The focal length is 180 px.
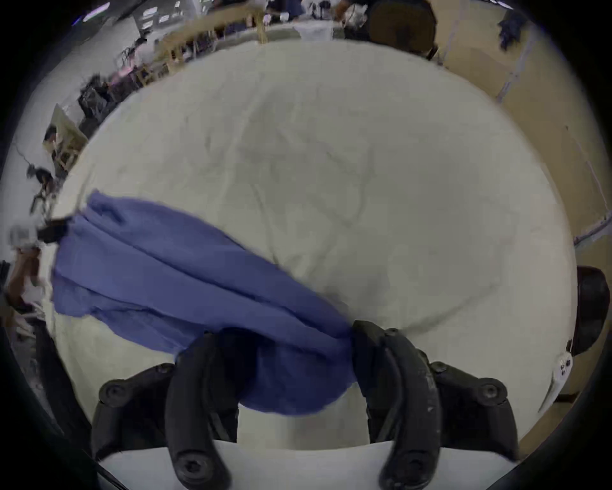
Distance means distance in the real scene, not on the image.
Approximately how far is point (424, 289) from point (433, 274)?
1.2cm

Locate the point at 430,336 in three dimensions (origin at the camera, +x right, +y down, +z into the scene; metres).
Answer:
(0.076, 0.056, 0.084)

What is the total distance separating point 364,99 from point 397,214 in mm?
139

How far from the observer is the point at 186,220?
112 millimetres

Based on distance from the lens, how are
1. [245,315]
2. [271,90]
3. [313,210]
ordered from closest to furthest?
[245,315]
[313,210]
[271,90]

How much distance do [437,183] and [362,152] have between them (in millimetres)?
64

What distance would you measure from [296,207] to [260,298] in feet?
0.186

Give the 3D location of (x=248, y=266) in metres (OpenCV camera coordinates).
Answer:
(-0.030, 0.011, 0.091)

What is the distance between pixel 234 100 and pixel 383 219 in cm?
20.8

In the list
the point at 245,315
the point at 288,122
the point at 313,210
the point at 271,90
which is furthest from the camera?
the point at 271,90

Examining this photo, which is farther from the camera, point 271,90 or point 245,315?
point 271,90

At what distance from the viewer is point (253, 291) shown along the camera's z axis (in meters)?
0.087

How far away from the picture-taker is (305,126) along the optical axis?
13.1 centimetres

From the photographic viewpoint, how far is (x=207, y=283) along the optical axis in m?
0.091

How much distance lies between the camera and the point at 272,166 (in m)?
0.119

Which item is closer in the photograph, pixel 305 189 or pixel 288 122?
pixel 305 189

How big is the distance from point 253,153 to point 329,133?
0.062 m

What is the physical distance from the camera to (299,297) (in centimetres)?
8.9

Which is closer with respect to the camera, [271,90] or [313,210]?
[313,210]

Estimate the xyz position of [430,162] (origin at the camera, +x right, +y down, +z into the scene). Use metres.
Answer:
(0.103, -0.068, 0.116)

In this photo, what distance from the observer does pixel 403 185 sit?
110mm

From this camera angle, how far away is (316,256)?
9.9cm

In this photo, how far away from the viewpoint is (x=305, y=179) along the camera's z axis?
4.49 inches
